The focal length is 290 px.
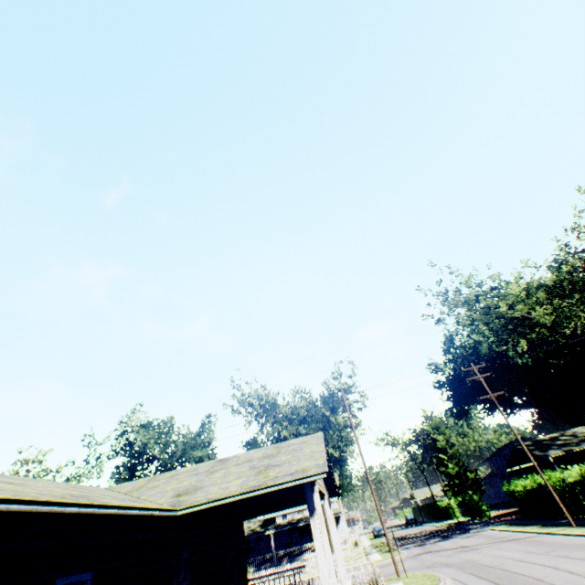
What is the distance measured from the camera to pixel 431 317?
4281 centimetres

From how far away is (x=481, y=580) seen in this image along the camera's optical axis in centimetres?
1352

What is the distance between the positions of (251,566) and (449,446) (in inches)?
1637

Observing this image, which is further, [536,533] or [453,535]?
[453,535]

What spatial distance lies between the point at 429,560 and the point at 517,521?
14184mm

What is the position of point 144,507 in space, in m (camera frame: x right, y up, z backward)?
(-3.45, -5.03, -6.83)

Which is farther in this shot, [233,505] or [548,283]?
[548,283]

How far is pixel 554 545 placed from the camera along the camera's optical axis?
16578 millimetres

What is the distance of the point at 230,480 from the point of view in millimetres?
9656

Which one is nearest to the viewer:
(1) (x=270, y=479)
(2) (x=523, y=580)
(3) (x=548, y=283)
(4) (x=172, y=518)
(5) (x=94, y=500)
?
(5) (x=94, y=500)

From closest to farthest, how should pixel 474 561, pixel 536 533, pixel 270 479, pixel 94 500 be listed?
1. pixel 94 500
2. pixel 270 479
3. pixel 474 561
4. pixel 536 533

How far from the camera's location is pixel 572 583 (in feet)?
34.7

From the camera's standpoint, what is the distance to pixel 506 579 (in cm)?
1275

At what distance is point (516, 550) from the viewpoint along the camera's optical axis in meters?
17.5

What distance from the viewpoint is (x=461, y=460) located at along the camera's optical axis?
57688 mm

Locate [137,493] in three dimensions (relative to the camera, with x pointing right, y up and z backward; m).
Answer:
(-5.97, -7.73, -11.27)

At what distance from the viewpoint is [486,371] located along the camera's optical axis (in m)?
64.3

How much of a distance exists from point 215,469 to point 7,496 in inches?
351

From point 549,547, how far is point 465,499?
3002 cm

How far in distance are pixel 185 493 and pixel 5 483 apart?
4.83 meters

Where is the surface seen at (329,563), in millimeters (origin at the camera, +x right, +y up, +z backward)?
(1170, -8563, -9242)

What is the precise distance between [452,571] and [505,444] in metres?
70.8
